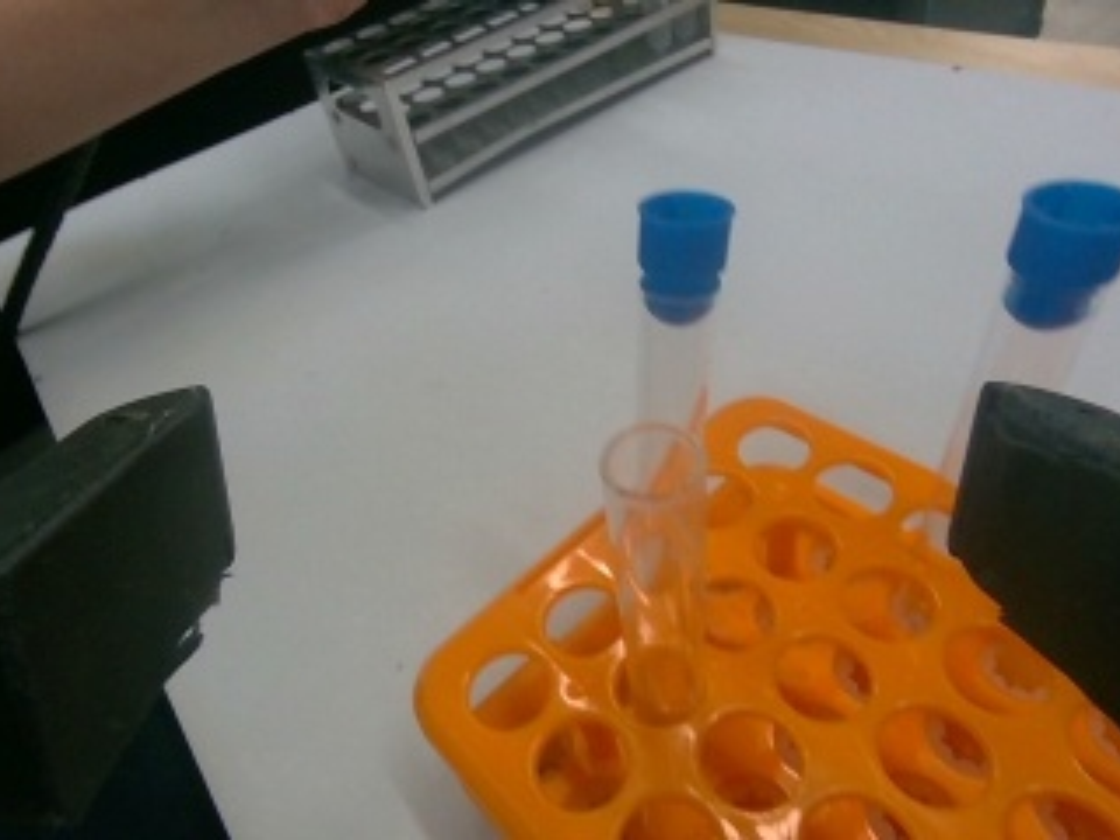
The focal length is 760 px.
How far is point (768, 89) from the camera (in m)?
0.461
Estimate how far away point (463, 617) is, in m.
0.232
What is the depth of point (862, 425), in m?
0.255
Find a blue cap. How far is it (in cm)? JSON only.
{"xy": [1083, 218], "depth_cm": 11.8}
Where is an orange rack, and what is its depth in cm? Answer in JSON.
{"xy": [887, 726], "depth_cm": 14.0}
